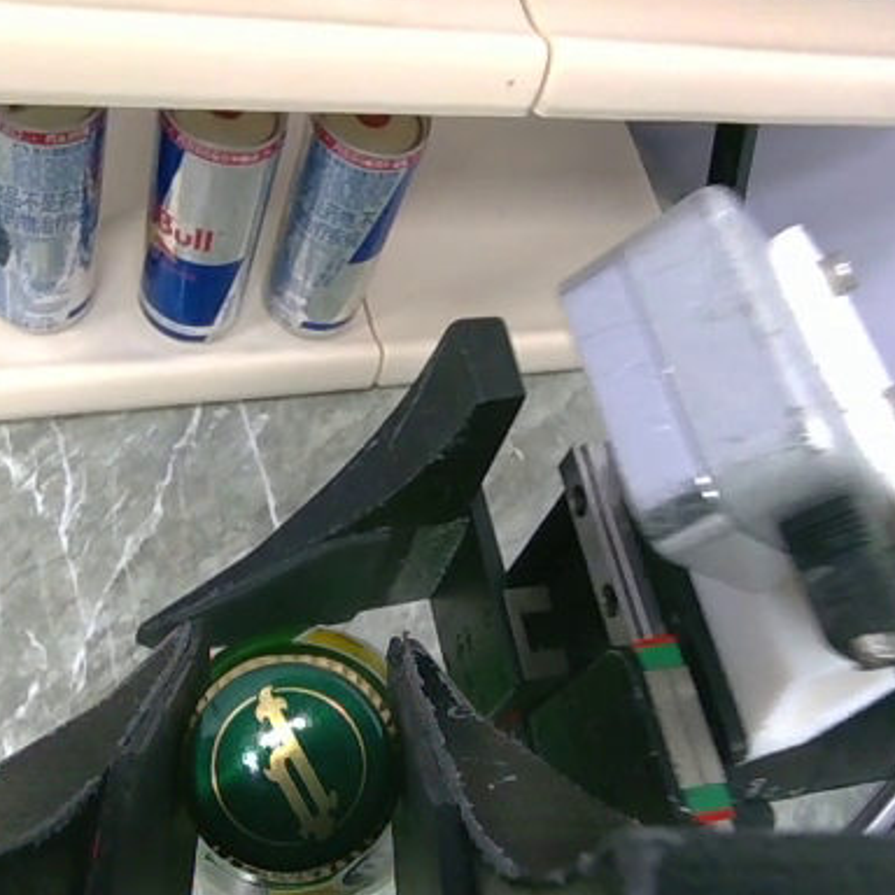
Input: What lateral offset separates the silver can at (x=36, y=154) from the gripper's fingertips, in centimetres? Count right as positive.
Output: -11.3
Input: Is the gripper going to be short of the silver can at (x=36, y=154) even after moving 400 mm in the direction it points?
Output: no
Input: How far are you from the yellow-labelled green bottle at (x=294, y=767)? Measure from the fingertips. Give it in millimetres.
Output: 59
